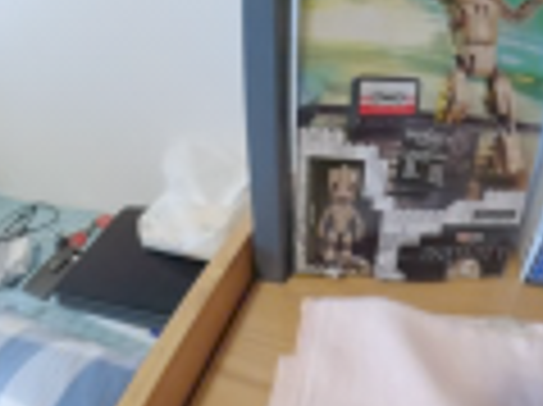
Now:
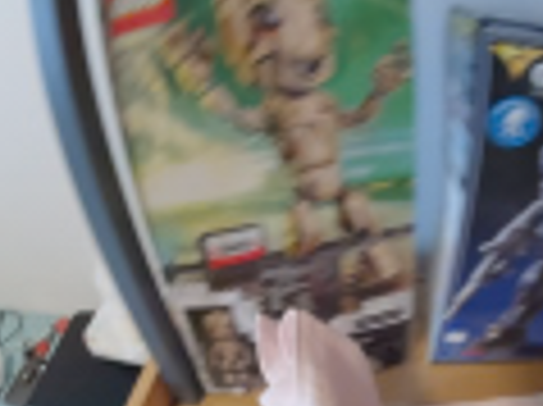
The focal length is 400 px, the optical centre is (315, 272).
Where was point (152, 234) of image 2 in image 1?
[300, 70]
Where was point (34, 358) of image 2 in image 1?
[67, 247]
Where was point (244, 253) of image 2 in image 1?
[395, 105]
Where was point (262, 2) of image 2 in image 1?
out of view
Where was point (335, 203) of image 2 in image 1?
[486, 81]
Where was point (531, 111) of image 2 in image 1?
out of view
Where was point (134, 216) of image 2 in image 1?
[291, 44]
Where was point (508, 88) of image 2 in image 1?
out of view
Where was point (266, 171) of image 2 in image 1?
[437, 32]
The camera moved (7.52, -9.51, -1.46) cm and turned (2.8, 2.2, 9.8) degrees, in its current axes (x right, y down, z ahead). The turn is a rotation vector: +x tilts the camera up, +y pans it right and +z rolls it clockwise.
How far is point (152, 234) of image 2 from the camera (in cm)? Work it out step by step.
In image 1: (300, 70)
Lens distortion: too large to triangulate
Estimated depth ≈ 26.5 cm
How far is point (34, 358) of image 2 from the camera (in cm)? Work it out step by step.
In image 1: (67, 247)
Lens distortion: too large to triangulate
Estimated depth ≈ 59.0 cm
